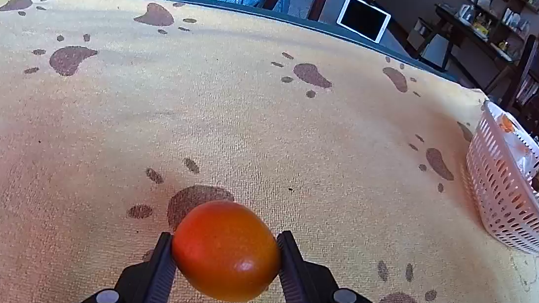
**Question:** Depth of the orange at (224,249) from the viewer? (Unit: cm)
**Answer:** 9.8 cm.

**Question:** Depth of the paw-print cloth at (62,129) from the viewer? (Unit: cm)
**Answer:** 17.7 cm.

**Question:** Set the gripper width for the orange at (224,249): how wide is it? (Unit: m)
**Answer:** 0.038 m.

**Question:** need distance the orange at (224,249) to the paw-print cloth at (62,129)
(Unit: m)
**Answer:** 0.141 m.

